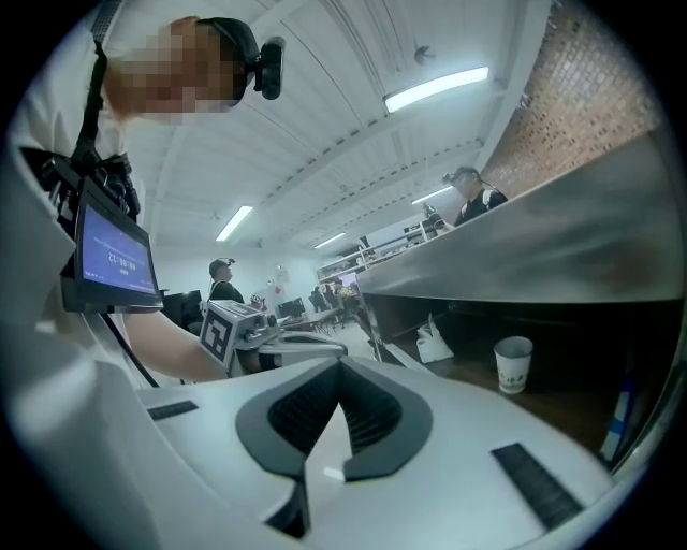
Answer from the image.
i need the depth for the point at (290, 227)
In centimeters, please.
387.7 cm
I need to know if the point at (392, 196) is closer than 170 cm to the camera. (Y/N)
N
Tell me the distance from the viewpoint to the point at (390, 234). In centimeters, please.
385.5 cm
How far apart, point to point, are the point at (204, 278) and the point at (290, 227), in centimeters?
229.0 cm
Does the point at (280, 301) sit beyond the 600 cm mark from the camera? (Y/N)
N
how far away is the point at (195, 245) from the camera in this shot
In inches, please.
107.5 in
